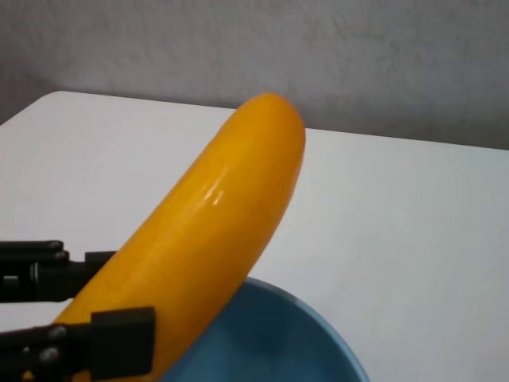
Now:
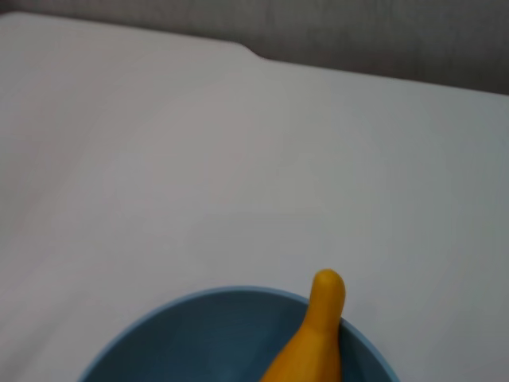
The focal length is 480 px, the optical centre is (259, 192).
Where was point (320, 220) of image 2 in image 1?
[351, 280]
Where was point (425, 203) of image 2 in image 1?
[449, 260]
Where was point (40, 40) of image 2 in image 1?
[82, 118]
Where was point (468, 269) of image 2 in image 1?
[495, 324]
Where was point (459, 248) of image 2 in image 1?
[484, 304]
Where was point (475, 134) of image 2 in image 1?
[493, 191]
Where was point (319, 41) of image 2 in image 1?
[338, 107]
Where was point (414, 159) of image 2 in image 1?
[436, 217]
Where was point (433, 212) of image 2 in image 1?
[457, 269]
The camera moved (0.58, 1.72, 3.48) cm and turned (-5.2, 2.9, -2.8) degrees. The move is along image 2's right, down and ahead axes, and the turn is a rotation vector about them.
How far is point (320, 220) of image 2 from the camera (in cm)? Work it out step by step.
Same point in image 1: (351, 280)
Lens distortion: small
With the camera's turn undone = (351, 280) rotated by (5.2, -2.9, 2.8) degrees = (322, 239)
Parallax in y = 239 - 220 = 19 px
Pixels from centre = 239 - 192 = 47 px
Depth = (focal length · move down - pixels from centre · move ahead) / parallax = (480 · 1.72 - 47 · 3.48) / 19 = (825.6 - 163.56) / 19 = 662.04 / 19 = 34.8 cm
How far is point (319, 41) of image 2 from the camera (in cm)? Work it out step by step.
Same point in image 1: (338, 107)
Lens distortion: small
With the camera's turn undone = (338, 107) rotated by (5.2, -2.9, 2.8) degrees = (320, 65)
Parallax in y = 65 - 41 = 24 px
Pixels from centre = 65 - 192 = -127 px
Depth = (focal length · move down - pixels from centre · move ahead) / parallax = (480 · 1.72 - (-127) · 3.48) / 24 = (825.6 - (-441.96)) / 24 = 1267.56 / 24 = 52.8 cm
